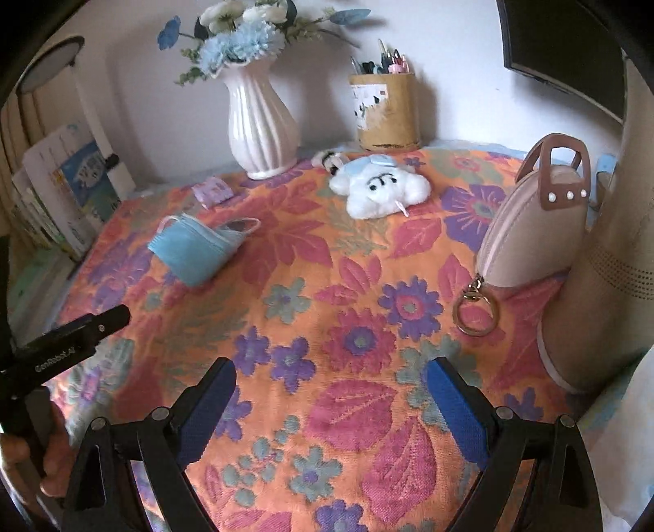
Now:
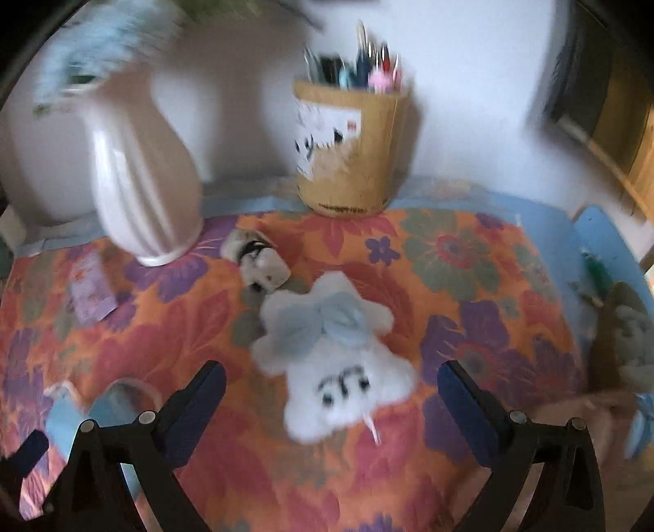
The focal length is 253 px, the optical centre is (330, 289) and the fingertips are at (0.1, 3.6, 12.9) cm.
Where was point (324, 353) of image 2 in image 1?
[370, 169]
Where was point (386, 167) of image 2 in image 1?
[410, 117]
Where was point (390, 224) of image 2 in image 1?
[420, 153]
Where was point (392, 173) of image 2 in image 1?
[417, 127]
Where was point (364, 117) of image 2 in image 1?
[389, 86]
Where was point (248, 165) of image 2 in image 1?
[325, 134]
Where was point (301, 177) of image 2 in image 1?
[360, 131]
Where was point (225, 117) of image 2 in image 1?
[309, 103]
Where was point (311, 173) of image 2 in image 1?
[365, 125]
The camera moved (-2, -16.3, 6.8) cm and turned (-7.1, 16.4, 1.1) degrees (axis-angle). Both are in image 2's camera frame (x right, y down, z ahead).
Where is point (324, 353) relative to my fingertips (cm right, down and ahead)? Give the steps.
Match in image 1: (370, 169)
Lens distortion: too large to triangulate
Depth by eye: about 12.3 cm
Right of the camera = (x - centre x) * depth / focal length = (324 - 330) * 12.3 / 253 = -0.3 cm
Down from the camera = (y - centre y) * depth / focal length = (353 - 289) * 12.3 / 253 = 3.1 cm
From the fingertips = (right, down, depth) - fingertips = (-0.3, 3.1, 12.3) - (0.1, 3.6, 12.9) = (-0.4, -0.5, -0.6) cm
Would the fingertips close on that exact spot? yes
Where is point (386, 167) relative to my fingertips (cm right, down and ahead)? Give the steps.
Match in image 1: (410, 117)
Lens distortion: too large to triangulate
Depth by eye: about 18.9 cm
Right of the camera: about 4.7 cm
Down from the camera: about -10.2 cm
From the fingertips = (right, down, depth) - fingertips = (4.7, -10.2, 18.9) - (0.1, 3.6, 12.9) = (4.6, -13.8, 6.0) cm
Would the fingertips close on that exact spot? no
